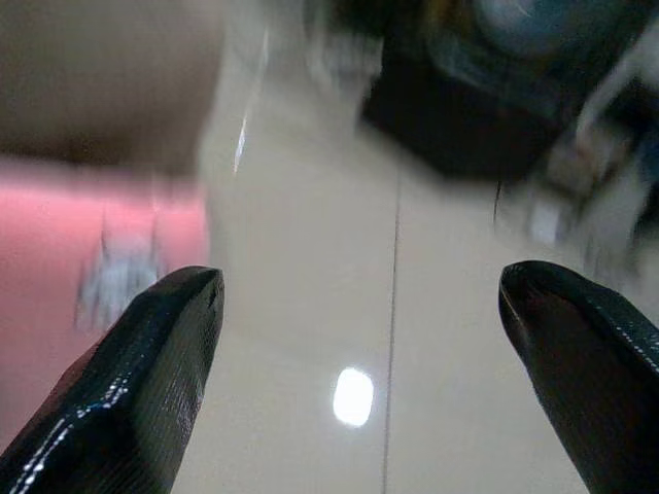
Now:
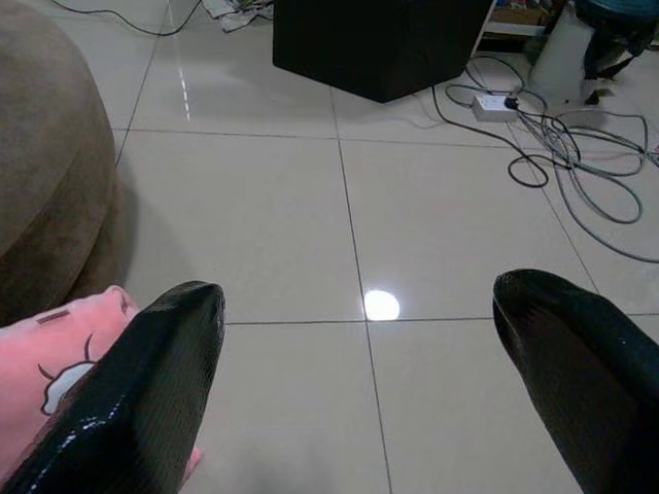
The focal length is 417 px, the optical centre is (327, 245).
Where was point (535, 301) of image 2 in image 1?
on the gripper
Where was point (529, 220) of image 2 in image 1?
hidden
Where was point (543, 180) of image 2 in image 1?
hidden
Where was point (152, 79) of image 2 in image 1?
[245, 89]
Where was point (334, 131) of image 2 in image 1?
[397, 186]
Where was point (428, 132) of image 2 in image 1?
[484, 218]
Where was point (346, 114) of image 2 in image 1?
[411, 177]
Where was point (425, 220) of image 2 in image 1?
[470, 291]
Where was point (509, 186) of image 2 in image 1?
hidden
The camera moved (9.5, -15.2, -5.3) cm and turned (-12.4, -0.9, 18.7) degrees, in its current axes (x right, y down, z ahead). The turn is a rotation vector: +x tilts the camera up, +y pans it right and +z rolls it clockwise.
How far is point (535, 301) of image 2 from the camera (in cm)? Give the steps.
Match in image 1: it moves with the camera, so can't triangulate
Depth ~ 8.4 cm
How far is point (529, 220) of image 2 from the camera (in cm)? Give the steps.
Match in image 1: hidden, so can't triangulate
Depth ~ 104.2 cm
